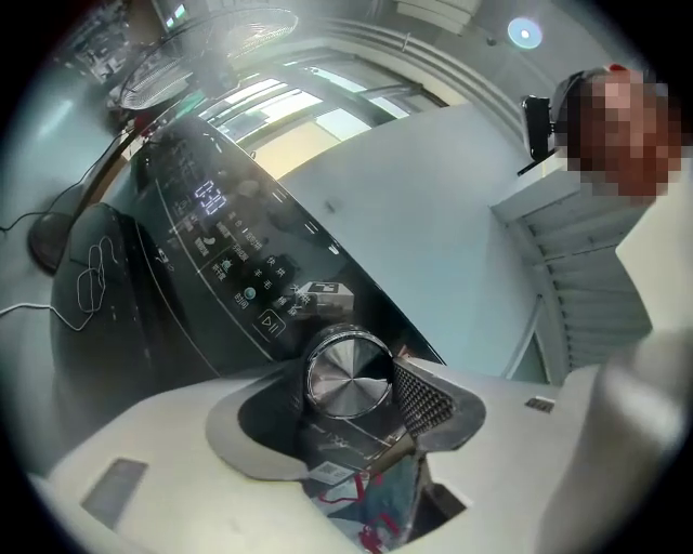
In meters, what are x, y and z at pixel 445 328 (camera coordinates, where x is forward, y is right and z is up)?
(0.944, 0.643, -0.324)

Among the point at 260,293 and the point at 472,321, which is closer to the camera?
the point at 260,293

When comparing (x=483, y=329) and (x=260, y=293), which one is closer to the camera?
(x=260, y=293)

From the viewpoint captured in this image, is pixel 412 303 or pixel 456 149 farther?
pixel 456 149

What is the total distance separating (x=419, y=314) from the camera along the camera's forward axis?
36.52 inches

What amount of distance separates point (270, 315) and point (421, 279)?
994 mm

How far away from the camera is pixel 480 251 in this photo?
1049 millimetres

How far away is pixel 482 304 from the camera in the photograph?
1.005 metres

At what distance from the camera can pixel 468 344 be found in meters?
0.959

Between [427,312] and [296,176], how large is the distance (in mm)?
1187

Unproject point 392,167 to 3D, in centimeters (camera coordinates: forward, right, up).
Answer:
(101.9, 32.9, 80.9)

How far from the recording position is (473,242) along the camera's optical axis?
41.20 inches

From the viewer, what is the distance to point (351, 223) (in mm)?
931

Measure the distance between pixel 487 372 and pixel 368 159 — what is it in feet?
6.227

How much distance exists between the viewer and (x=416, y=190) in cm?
102.1

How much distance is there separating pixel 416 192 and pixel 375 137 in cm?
56.5

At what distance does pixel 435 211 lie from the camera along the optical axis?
1.023m

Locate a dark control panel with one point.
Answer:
(216, 239)
